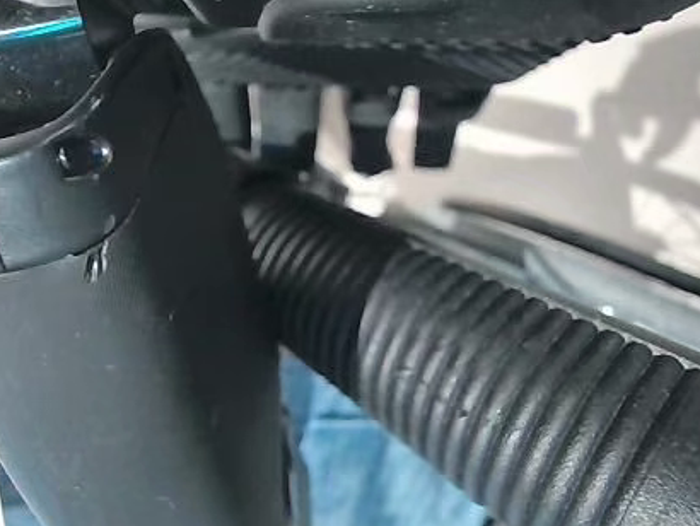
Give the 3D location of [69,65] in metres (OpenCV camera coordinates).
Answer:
(-0.031, -0.022, 0.054)

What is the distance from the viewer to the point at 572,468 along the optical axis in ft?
0.230

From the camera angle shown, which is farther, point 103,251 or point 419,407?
point 419,407

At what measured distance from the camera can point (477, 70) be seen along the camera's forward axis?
86mm

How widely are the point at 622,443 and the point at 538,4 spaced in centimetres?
5.6

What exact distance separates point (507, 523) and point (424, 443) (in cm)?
1.5

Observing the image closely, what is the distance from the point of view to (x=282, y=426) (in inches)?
3.58

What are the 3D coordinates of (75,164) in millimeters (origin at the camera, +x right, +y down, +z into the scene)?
(-29, -10, 52)

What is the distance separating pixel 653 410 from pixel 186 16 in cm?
8.0

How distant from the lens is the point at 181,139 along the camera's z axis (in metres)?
0.065

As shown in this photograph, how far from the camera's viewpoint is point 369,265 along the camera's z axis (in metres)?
0.088

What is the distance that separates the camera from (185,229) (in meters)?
0.065

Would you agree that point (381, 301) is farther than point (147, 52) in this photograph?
Yes

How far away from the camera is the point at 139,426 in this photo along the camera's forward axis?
6.7 centimetres

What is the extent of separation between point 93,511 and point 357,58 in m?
0.079

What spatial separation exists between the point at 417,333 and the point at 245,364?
0.027 m

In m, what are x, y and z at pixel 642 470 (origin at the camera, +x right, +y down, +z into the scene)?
(0.036, 0.026, 0.068)

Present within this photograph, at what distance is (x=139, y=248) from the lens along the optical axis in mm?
59

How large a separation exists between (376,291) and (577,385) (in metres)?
0.031

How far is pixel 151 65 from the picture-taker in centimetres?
6.0

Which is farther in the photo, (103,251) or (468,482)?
(468,482)
